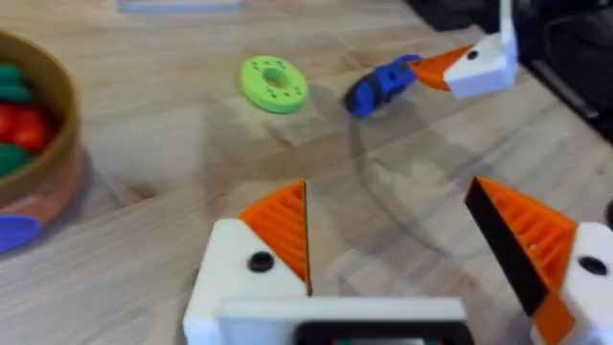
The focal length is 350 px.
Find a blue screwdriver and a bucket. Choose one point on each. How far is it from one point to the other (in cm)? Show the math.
Blue screwdriver: pixel (381, 85), depth ≈ 50.5 cm
Bucket: pixel (53, 177), depth ≈ 22.7 cm
Offset in the image plane ≈ 30.6 cm
Depth offset = 50.5 - 22.7 = 27.8 cm
Distance = √(offset in the image plane² + depth offset²) = √(30.6² + 27.8²) = 41.3 cm
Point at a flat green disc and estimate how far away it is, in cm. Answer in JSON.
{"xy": [275, 81], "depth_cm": 47.0}
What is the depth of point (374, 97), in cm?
49.2
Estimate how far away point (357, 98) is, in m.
0.479
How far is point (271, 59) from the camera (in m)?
0.467
